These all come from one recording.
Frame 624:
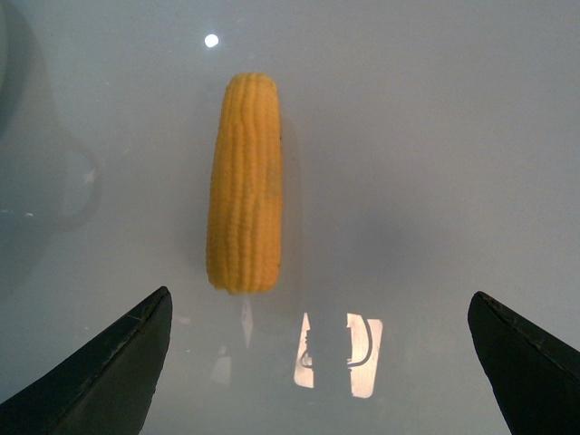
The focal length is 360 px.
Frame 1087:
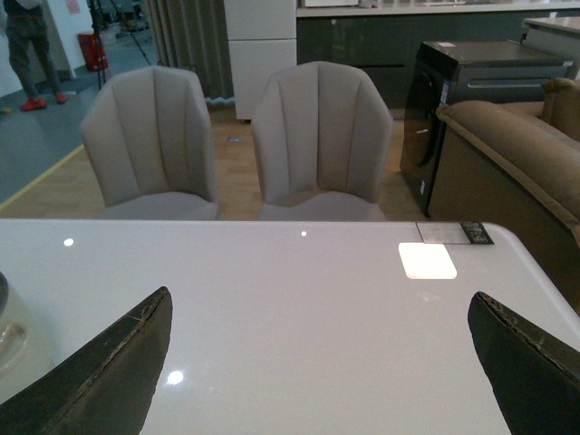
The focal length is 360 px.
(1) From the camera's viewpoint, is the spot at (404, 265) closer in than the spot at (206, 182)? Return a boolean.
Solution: true
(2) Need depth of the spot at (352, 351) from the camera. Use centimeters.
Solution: Estimated at 50.8 cm.
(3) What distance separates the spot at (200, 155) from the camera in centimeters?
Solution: It's about 122.0 cm away.
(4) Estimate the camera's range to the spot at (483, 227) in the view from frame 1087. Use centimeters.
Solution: The spot at (483, 227) in the view from frame 1087 sits about 75.4 cm away.
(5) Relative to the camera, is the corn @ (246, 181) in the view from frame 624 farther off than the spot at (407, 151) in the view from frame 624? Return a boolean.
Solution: false
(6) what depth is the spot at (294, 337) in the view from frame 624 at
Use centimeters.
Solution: Close to 26.7 cm.
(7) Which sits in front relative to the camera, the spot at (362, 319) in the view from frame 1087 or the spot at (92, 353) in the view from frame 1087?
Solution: The nearer one is the spot at (92, 353) in the view from frame 1087.
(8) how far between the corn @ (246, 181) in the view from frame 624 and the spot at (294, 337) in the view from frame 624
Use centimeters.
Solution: ~12.1 cm
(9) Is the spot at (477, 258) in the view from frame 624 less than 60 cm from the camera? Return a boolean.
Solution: true
